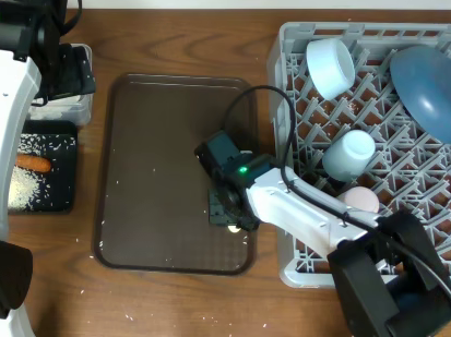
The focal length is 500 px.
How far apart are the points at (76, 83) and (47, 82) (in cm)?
6.3
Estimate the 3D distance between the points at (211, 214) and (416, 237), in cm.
39.5
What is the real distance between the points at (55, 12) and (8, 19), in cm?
9.8
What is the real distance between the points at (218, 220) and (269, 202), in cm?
23.1
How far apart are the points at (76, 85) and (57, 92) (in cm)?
2.8
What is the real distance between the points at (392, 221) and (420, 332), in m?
0.105
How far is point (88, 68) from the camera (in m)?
0.695
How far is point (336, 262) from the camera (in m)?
0.461
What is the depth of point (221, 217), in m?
0.829
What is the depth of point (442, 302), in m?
0.469
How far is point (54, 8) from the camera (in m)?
0.568
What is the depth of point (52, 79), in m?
0.619
